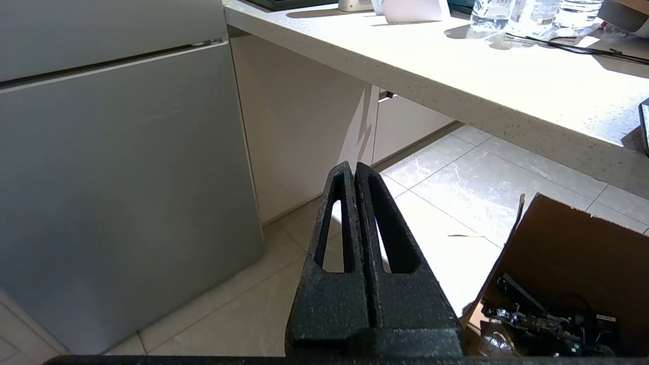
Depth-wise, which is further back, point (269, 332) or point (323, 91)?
point (323, 91)

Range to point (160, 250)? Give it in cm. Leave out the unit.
95.1

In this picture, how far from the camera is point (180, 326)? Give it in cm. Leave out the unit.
108.9

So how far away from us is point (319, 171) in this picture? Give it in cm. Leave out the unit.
147.5

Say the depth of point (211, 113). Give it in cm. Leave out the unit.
86.2

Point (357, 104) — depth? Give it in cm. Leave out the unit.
144.1

